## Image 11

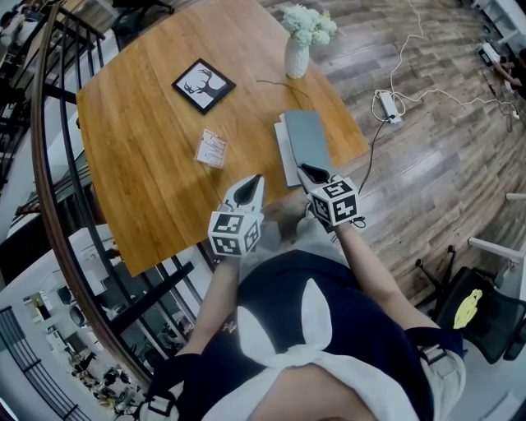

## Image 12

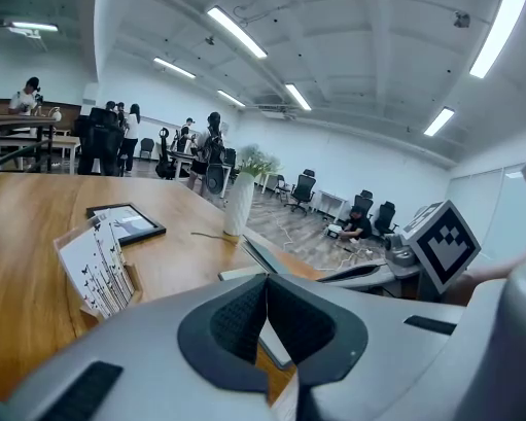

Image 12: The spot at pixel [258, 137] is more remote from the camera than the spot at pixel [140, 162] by 5.6 ft.
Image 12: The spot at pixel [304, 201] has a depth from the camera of 13.8 ft.
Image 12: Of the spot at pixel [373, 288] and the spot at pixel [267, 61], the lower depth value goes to the spot at pixel [373, 288].
